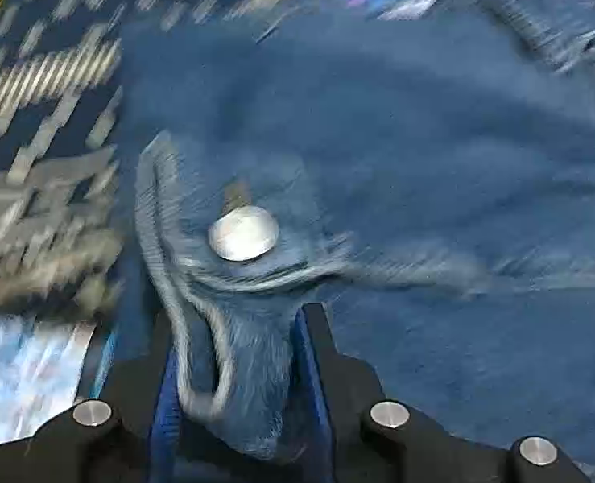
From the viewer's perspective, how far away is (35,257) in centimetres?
16.4

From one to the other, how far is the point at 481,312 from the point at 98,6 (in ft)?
0.748

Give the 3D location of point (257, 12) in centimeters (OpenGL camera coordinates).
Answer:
(-1.8, 11.2, -22.4)

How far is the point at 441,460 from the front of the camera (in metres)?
0.068

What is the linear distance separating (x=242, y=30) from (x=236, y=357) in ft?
0.484

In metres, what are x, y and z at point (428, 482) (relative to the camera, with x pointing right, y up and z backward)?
(0.019, -0.035, -0.063)

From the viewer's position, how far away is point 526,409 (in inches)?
6.34

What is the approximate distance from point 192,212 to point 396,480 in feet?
0.397

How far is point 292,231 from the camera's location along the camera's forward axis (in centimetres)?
17.0

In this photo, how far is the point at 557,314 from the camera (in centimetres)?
18.1

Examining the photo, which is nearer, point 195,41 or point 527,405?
point 527,405

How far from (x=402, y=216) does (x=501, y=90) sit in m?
0.095

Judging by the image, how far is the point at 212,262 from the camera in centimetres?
15.8

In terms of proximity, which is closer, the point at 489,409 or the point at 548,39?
the point at 489,409

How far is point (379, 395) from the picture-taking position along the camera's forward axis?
3.48 inches

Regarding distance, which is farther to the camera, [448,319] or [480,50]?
[480,50]

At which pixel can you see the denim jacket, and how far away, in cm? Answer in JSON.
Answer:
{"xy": [445, 161], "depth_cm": 19.6}

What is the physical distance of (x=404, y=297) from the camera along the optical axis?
0.172 metres
